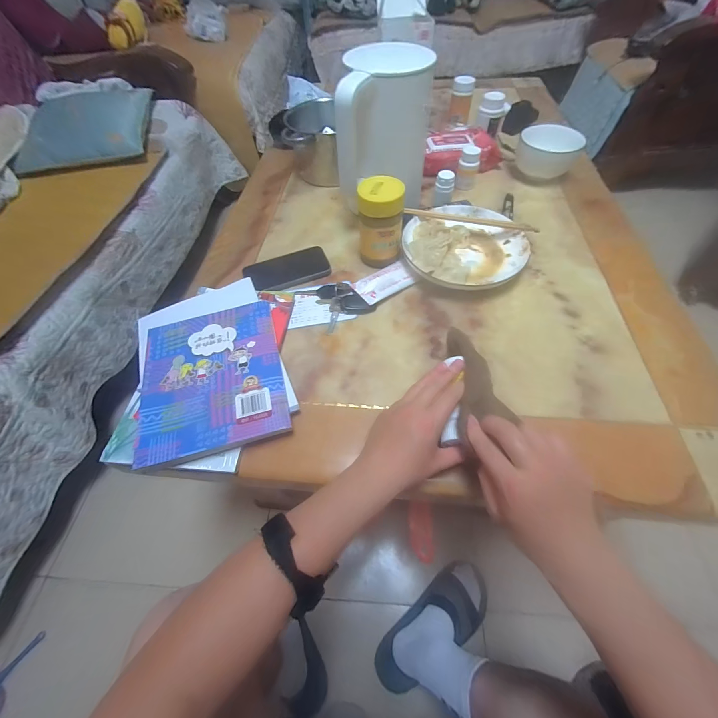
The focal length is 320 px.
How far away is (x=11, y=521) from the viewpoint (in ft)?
2.028

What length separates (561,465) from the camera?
26.3cm

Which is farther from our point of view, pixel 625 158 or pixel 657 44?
pixel 625 158

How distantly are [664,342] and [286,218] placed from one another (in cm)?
66.4

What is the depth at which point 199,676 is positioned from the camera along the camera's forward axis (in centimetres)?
21.2

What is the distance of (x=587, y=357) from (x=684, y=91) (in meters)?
1.380

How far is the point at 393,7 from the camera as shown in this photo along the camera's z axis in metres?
0.677

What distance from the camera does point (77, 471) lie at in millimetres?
751

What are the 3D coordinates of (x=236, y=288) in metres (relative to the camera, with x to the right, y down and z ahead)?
(-0.199, -0.113, 0.514)

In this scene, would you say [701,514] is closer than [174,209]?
Yes

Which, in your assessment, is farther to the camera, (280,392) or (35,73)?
(35,73)

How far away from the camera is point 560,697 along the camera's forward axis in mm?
390

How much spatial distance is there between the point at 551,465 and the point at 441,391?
0.118 metres

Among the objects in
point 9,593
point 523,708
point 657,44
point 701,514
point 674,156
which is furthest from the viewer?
point 674,156

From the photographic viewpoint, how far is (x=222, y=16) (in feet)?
4.392

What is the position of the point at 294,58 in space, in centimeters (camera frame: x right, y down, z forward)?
(-34.5, -161.1, 170.9)

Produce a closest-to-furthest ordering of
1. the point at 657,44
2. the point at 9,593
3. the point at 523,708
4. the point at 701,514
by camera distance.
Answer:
the point at 701,514, the point at 523,708, the point at 9,593, the point at 657,44

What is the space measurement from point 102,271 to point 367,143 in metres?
0.731

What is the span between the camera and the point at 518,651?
631mm

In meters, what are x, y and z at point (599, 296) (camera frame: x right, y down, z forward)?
(0.379, -0.098, 0.501)

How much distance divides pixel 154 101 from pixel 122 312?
83.3 cm

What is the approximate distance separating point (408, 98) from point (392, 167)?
97 mm

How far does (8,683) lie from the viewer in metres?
0.625
